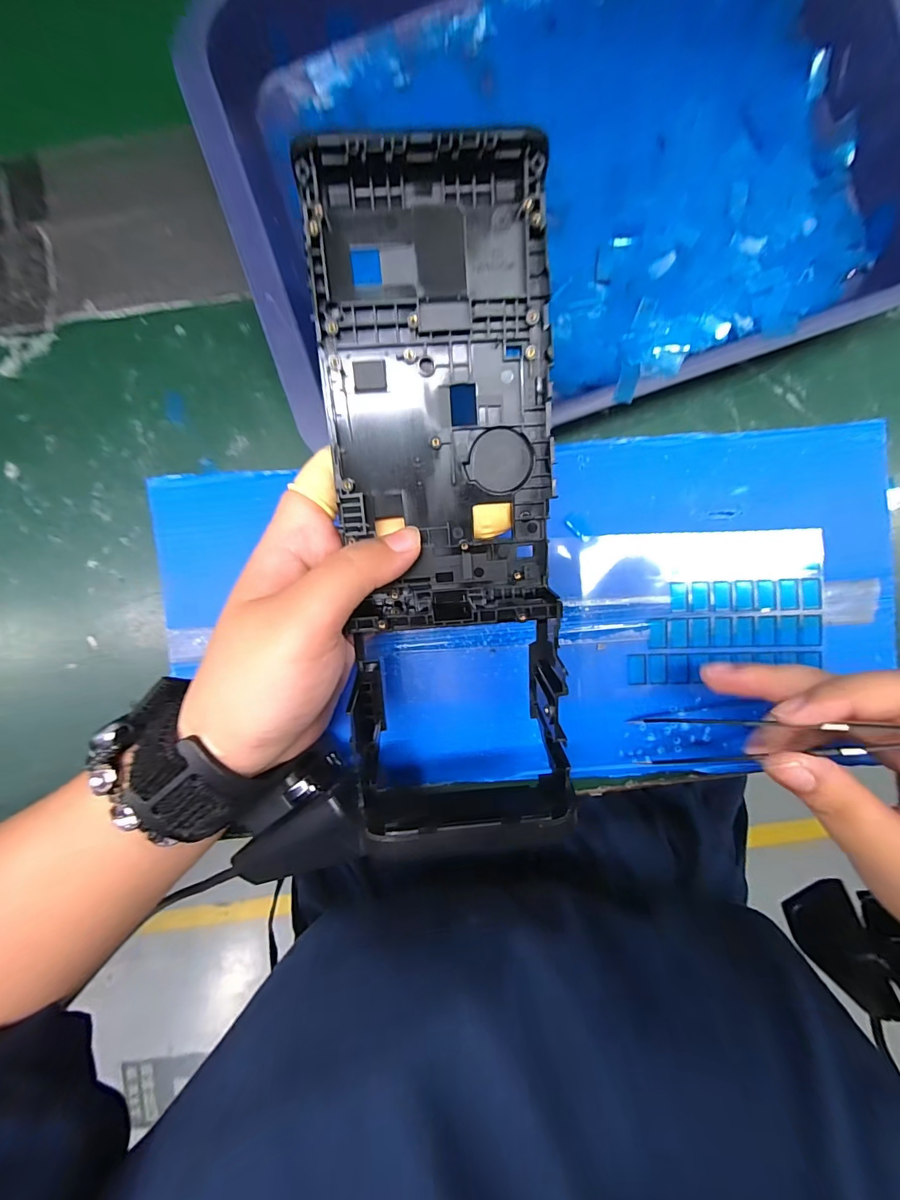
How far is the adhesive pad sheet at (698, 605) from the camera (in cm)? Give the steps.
Edges: (582, 597), (824, 591)
Physical size ≈ 10.8 cm
Size in pixels = √((824 − 582)² + (597 − 591)²) = 242 px
Focal length ≈ 450 px
Depth = focal length × physical size / size in pixels = 450 × 10.8 / 242 = 20.1 cm
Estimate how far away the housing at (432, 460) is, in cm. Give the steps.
Edges: (418, 132), (446, 852)
Physical size ≈ 24.9 cm
Size in pixels = √((446 − 418)² + (852 − 132)²) = 721 px
Depth = focal length × physical size / size in pixels = 450 × 24.9 / 721 = 15.5 cm
